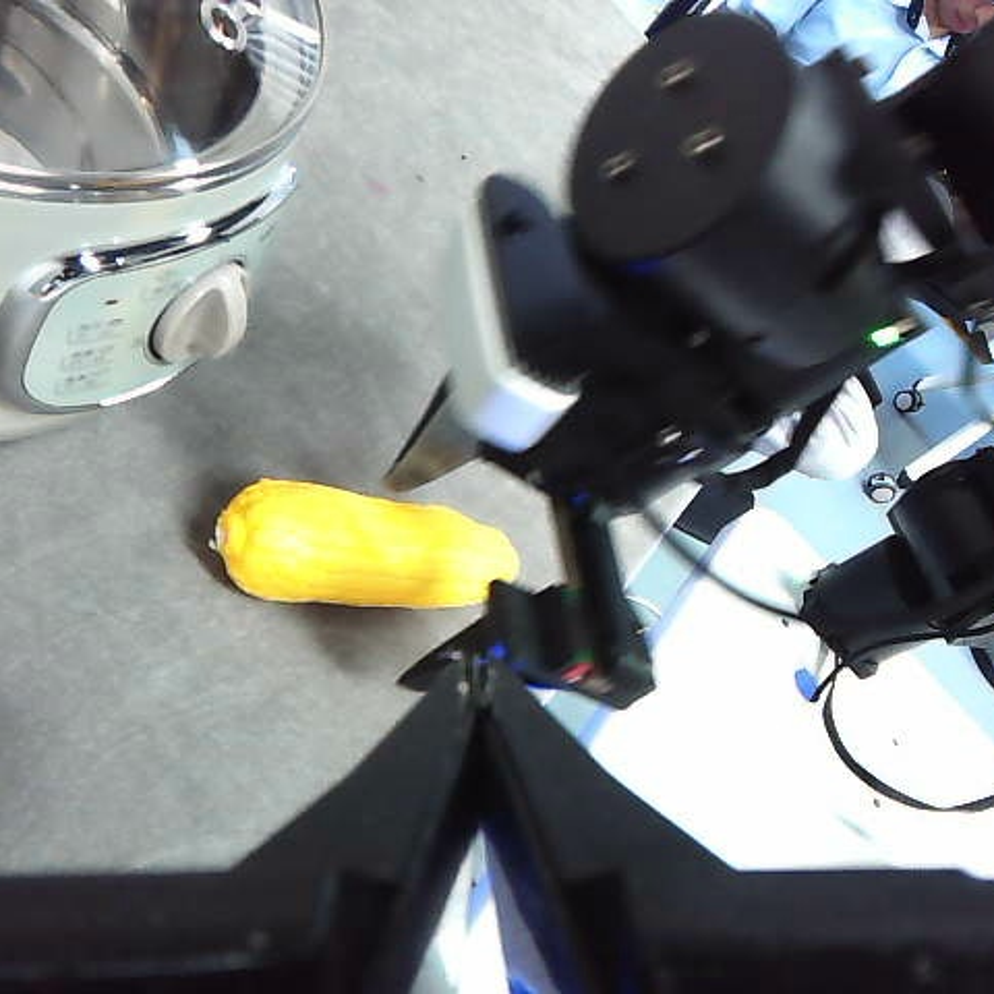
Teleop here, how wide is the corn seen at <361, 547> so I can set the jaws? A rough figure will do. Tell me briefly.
My estimate is 4 cm.

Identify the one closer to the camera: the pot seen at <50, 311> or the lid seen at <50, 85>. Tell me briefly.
The pot is closest.

